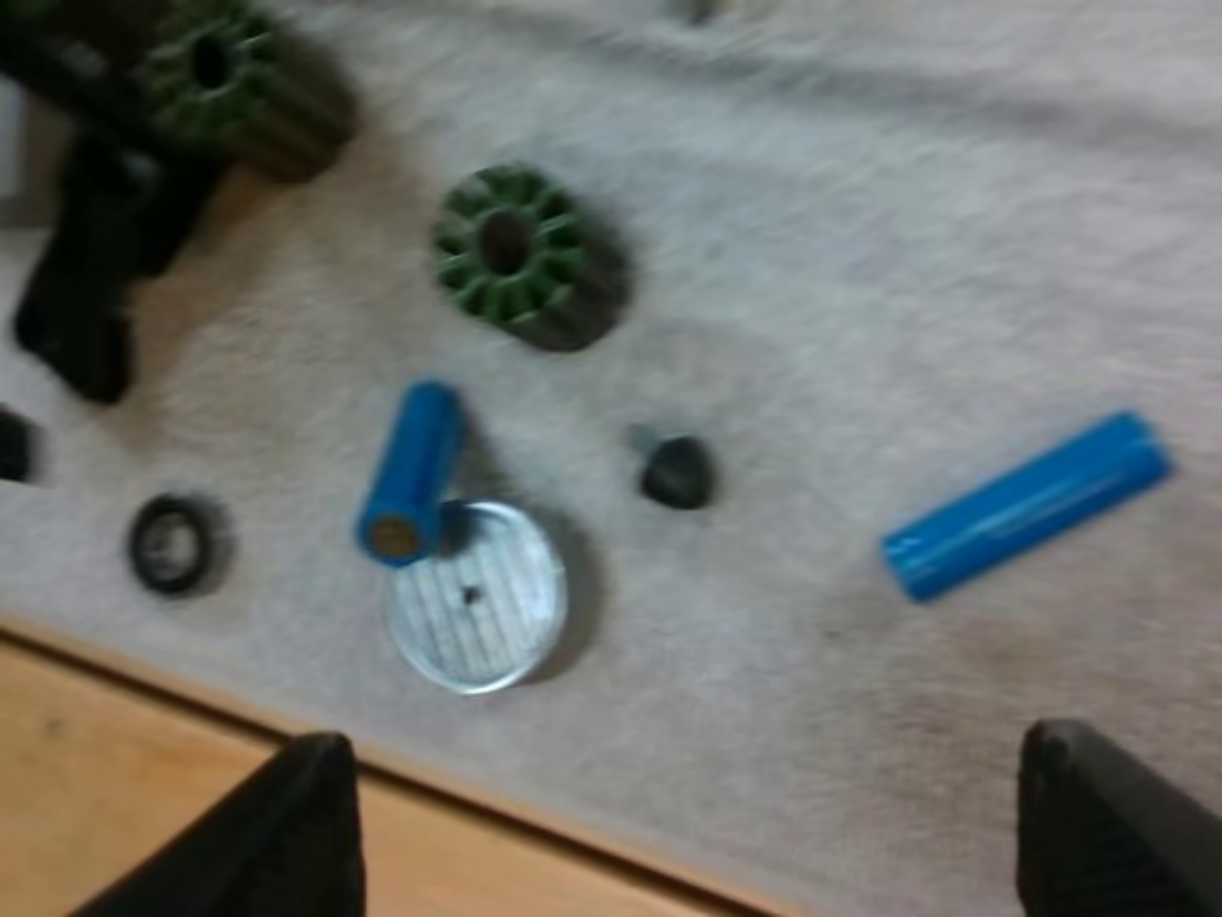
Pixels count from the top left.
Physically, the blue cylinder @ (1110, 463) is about 6cm in length.
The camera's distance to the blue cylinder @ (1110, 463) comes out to 25cm.
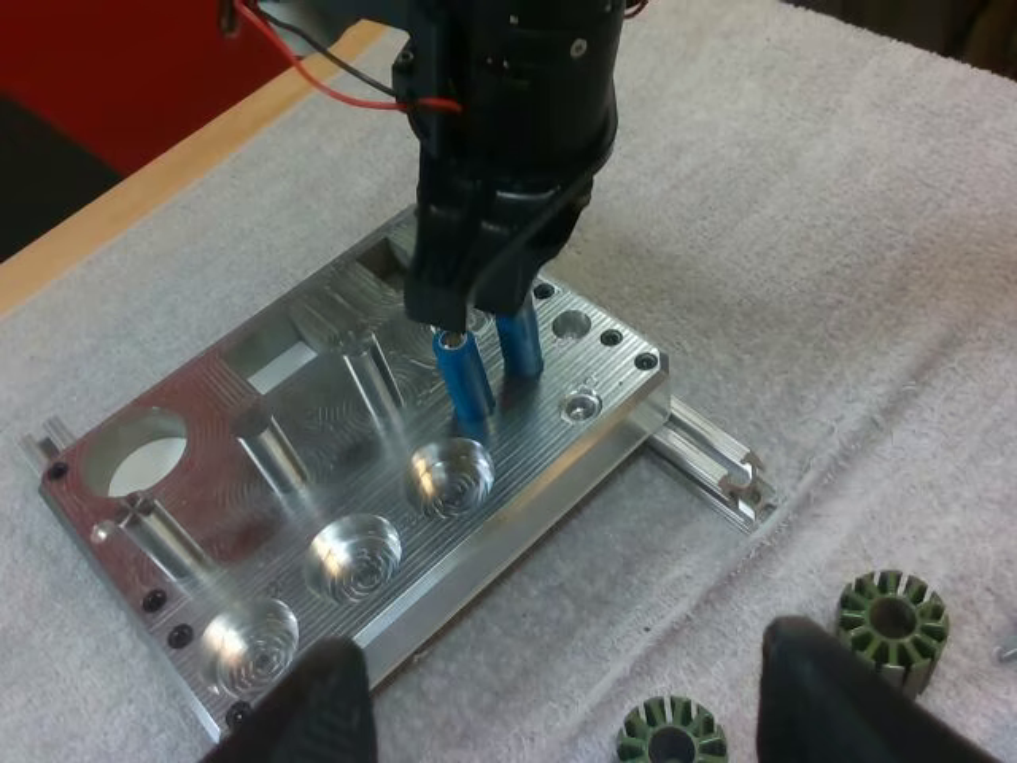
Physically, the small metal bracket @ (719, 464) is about 6cm in length.
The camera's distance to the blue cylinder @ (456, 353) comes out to 39cm.
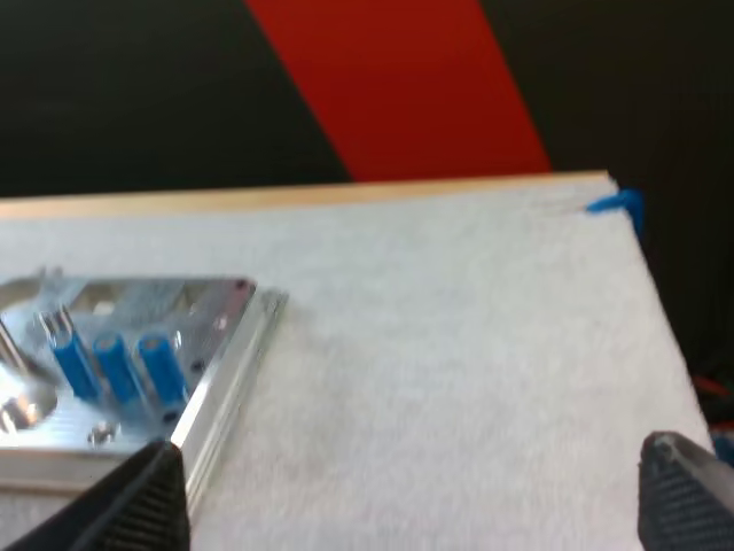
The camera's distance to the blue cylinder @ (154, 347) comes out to 44cm.
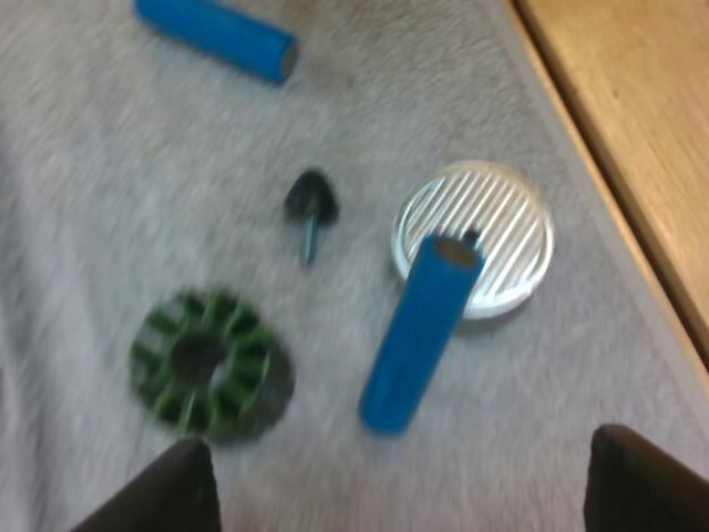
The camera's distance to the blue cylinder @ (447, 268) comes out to 17cm.
